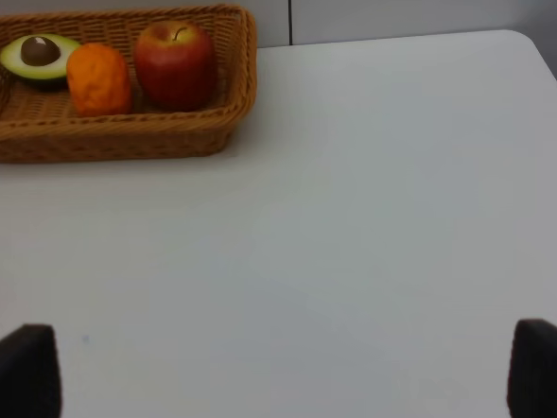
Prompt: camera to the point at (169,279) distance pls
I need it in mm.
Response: 453

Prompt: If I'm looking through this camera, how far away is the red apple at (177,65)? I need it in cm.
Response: 53.1

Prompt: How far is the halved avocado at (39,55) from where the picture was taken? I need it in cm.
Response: 57.8

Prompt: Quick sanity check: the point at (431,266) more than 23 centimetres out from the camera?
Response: Yep

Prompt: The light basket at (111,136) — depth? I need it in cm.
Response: 50.4

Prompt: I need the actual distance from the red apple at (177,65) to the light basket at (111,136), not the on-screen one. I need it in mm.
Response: 92

